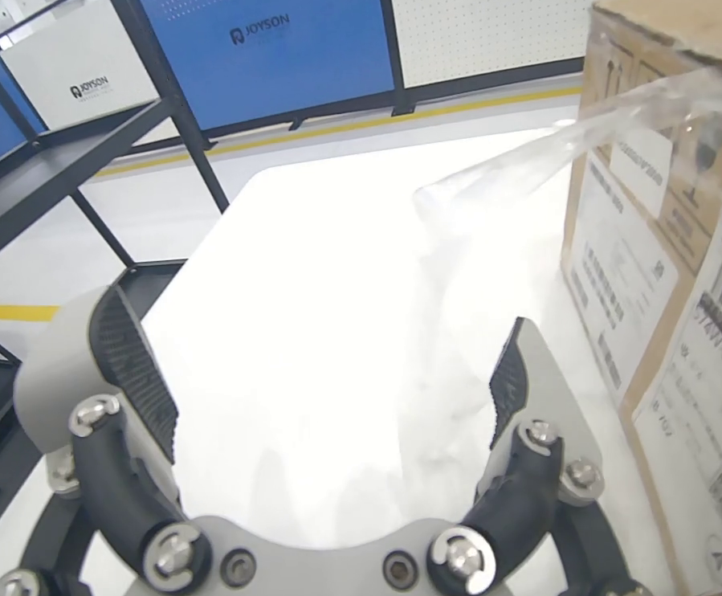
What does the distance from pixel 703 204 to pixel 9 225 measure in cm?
51.4

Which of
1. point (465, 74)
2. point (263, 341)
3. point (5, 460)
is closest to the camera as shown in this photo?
point (263, 341)

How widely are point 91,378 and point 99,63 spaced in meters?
3.36

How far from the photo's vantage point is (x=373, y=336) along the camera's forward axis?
0.935 ft

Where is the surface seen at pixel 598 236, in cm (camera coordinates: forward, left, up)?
(21.2, -12.4, 3.2)

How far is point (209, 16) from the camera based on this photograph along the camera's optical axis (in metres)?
2.17

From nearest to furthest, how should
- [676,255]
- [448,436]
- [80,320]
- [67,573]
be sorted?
[67,573]
[80,320]
[676,255]
[448,436]

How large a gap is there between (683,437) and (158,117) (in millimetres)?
689

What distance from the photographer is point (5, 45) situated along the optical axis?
2.46 meters

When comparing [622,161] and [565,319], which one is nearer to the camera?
[622,161]

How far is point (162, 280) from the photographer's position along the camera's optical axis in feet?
2.85

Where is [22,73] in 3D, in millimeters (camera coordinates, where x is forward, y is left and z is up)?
(2531, 2571, 1723)

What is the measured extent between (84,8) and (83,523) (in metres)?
3.34

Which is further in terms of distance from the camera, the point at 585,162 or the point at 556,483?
the point at 585,162

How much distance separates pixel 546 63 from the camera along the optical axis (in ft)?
6.84

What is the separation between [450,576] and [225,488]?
8.08 inches

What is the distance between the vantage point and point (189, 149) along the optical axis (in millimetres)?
657

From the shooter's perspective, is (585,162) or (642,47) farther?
(585,162)

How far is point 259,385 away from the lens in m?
0.27

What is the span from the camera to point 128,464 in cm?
7.1

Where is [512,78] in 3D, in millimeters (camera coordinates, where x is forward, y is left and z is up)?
(2164, -831, 1208)

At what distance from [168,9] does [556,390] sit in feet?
9.82

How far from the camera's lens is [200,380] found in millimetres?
287
